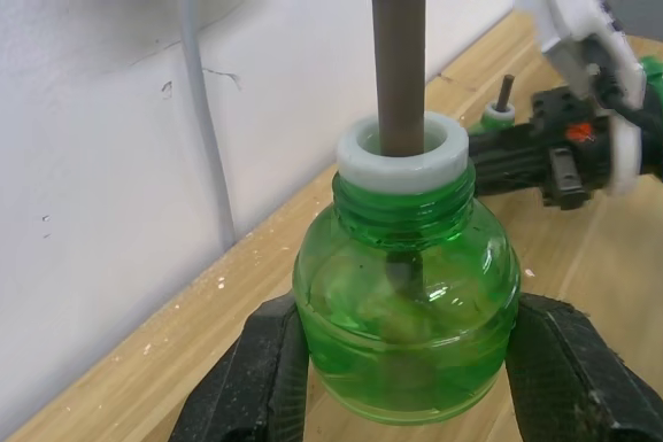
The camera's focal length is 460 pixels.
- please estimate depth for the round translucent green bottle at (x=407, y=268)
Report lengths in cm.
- It's about 7.5 centimeters away.
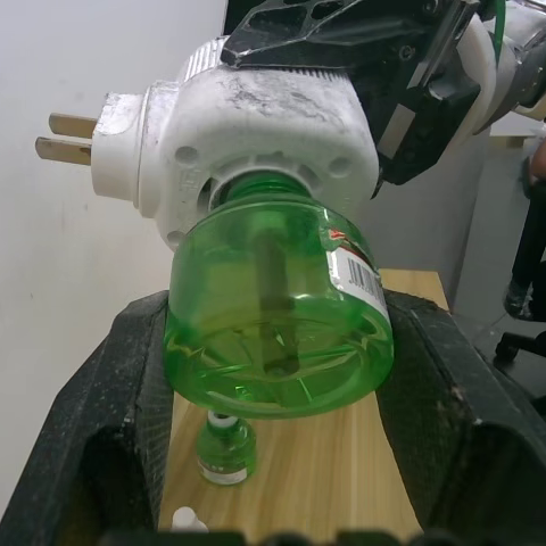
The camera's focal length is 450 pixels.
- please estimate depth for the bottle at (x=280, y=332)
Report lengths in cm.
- It's about 7.4 centimeters away.
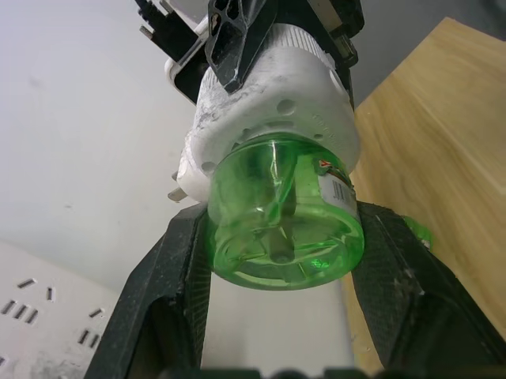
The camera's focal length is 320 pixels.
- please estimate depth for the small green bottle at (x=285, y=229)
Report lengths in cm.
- It's about 7.3 centimeters away.
